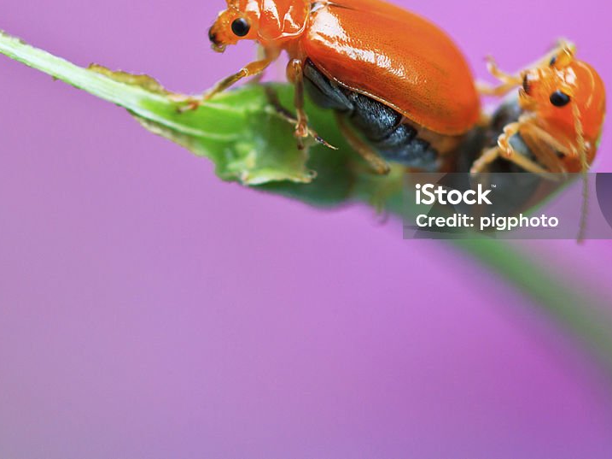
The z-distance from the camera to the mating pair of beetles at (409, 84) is 4cm.
